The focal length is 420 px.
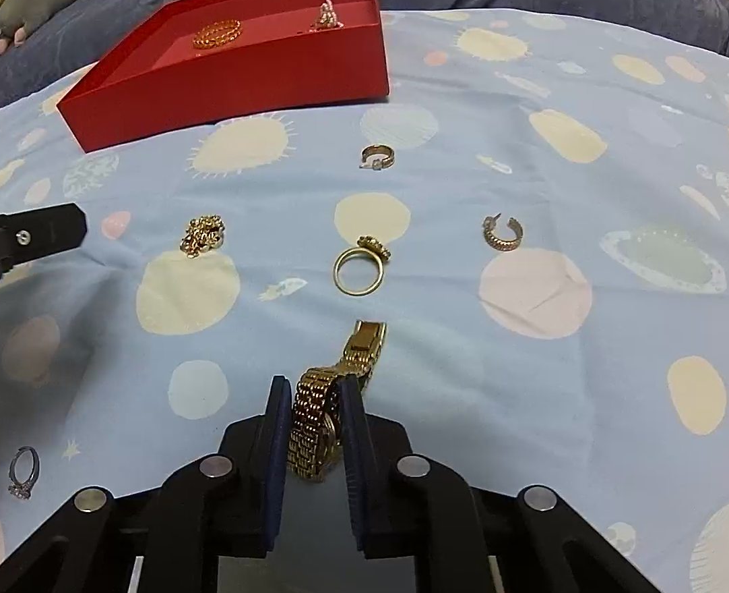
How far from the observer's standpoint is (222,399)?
0.14 meters

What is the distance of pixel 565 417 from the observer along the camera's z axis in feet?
0.42

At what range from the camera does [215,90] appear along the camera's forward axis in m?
0.23

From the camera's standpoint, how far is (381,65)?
21.9 centimetres

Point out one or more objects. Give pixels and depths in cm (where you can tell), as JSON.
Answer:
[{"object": "hoop earring", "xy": [502, 234]}, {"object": "gold watch", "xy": [324, 421], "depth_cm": 12.3}, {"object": "silver ring", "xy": [22, 472]}, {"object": "small band ring", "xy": [376, 155]}, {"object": "red box", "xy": [246, 77], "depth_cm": 22.3}, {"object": "gold ring", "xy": [359, 266]}]

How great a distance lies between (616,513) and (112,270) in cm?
24.3

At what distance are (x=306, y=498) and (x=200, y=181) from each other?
17.6 centimetres

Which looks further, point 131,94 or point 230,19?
point 230,19

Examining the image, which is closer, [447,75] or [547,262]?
[547,262]

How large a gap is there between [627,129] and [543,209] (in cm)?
11.4

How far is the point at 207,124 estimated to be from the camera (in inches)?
9.88

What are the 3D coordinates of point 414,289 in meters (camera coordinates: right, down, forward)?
(0.020, -0.003, 0.163)

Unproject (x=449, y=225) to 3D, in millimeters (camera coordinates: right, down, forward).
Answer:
(38, -31, 181)

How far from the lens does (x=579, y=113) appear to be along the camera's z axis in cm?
22.3

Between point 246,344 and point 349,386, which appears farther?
point 246,344

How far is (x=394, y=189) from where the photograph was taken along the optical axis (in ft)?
0.65

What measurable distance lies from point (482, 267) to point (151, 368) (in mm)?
141

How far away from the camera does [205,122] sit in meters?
0.25
